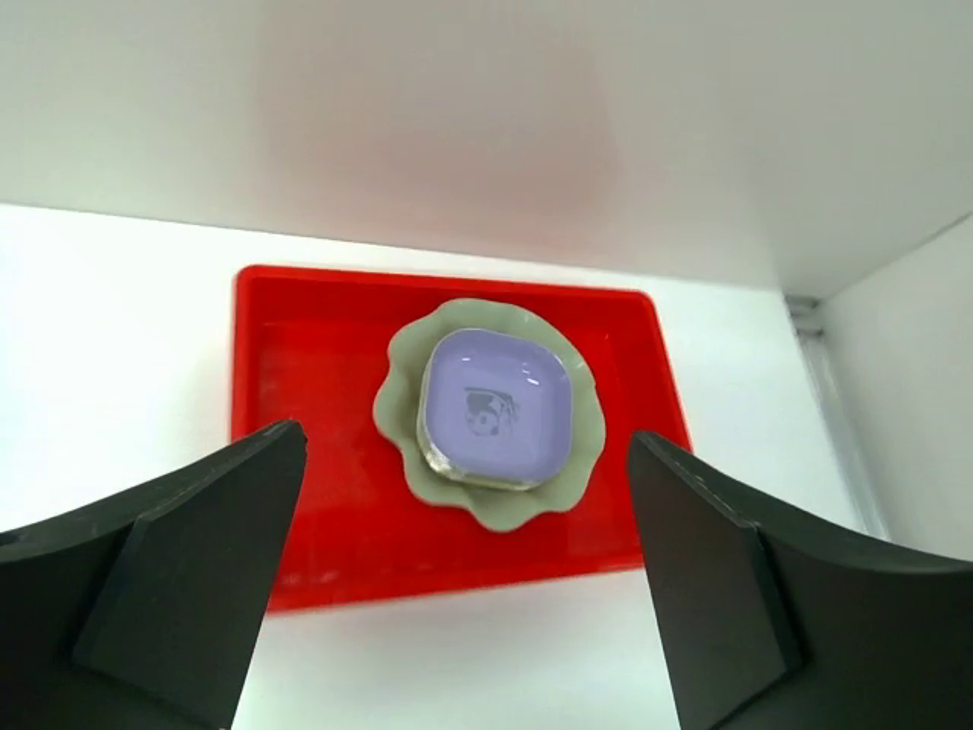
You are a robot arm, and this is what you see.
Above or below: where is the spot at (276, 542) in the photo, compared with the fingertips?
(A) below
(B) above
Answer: A
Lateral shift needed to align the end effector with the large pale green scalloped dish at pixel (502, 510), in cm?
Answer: 1.9cm to the right
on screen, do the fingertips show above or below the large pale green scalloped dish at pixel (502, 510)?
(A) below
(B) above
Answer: B
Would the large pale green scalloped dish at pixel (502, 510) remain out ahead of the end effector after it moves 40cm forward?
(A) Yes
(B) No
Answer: B
